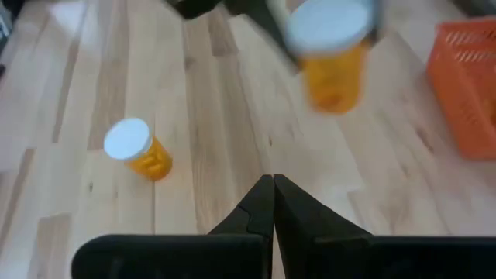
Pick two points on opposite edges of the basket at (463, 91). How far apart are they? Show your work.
Actual size ≈ 14.1 cm
Edge pixels: (461, 22), (461, 152)
Size in the image = 152 - 22 = 130 px
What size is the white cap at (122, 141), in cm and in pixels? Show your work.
Actual size ≈ 4.3 cm
Edge pixels: (106, 153), (147, 126)
Size in the image = √((147 - 106)² + (153 - 126)²) = 49 px
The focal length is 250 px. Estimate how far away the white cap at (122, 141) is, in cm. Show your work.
Depth = focal length · actual size / size in the image = 250 · 4.3 / 49 = 21.9 cm
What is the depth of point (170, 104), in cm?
33.6
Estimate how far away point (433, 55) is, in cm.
28.4
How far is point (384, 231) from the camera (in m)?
0.231
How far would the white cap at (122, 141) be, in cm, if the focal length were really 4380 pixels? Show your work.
Depth = focal length · actual size / size in the image = 4380 · 4.3 / 49 = 384.4 cm
